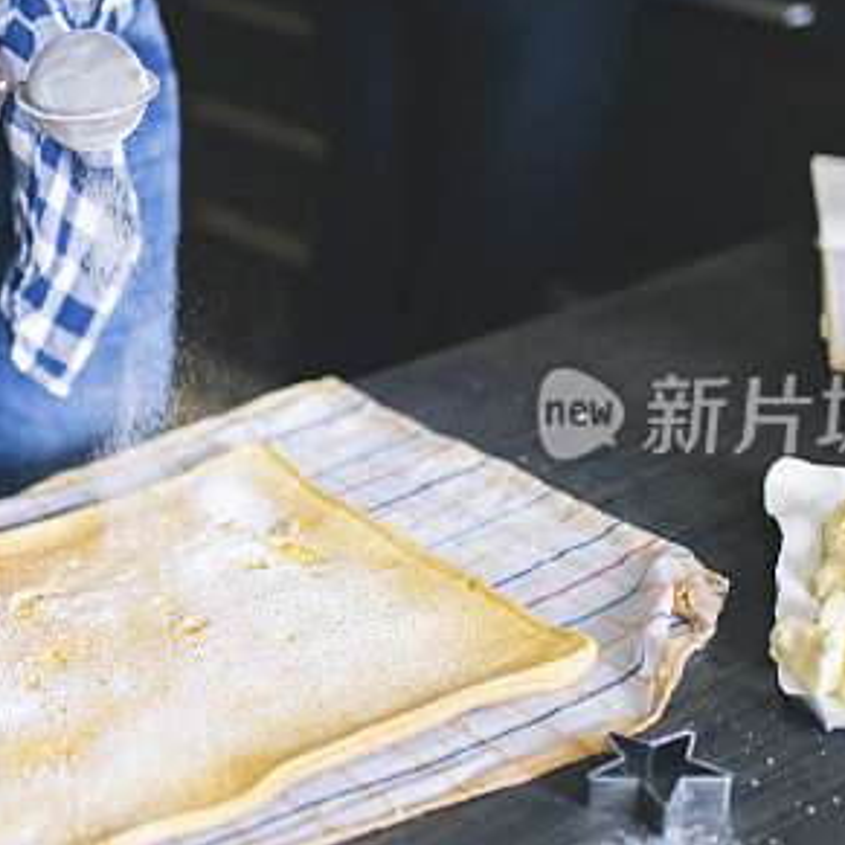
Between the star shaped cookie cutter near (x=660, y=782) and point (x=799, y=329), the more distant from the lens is point (x=799, y=329).
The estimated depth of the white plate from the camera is 5 ft.
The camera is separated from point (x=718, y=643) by 5 ft.
